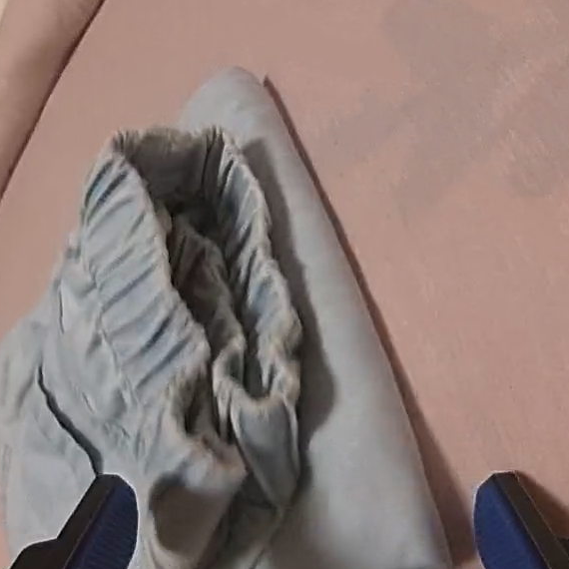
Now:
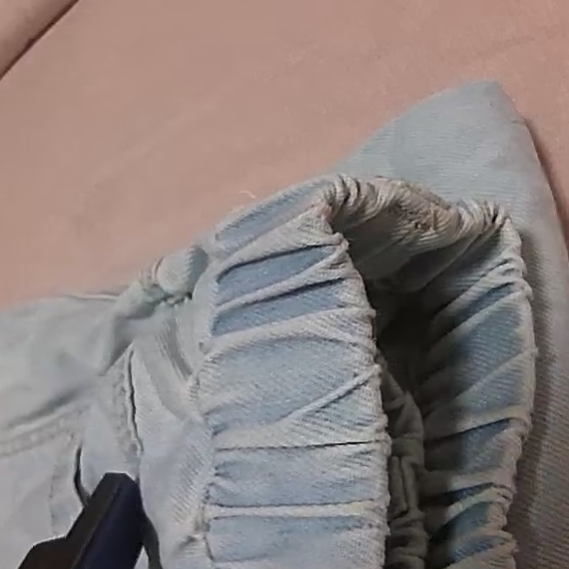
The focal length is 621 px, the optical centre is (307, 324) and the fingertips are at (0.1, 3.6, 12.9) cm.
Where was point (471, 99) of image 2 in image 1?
[222, 81]
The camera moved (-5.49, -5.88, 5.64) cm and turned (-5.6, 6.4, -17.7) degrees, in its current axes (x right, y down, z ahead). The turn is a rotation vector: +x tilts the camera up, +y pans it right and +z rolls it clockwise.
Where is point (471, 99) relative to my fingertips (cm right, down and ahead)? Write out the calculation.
Same point in image 1: (222, 81)
Lens distortion: large, but it mostly cancels out here
Corrected for the turn = (222, 81) rotated by (5.6, -6.4, 17.7) degrees = (239, -22)
Disparity in x = 239 - 471 = -232 px
Pixels from centre = 239 - 307 = -68 px
Depth = (focal length × move right - pixels from centre × move ahead) / disparity = (621 × (-5.49) - (-68) × 5.64) / (-232) = (-3409.29 - (-383.52)) / (-232) = -3025.77 / (-232) = 13.0 cm
Right of the camera ≈ 3.7 cm
Down from the camera ≈ -5.1 cm
From the fingertips = (right, down, depth) - fingertips = (3.7, -5.1, 13.0) - (0.1, 3.6, 12.9) = (3.6, -8.7, 0.1) cm
Would the fingertips close on that exact spot? no
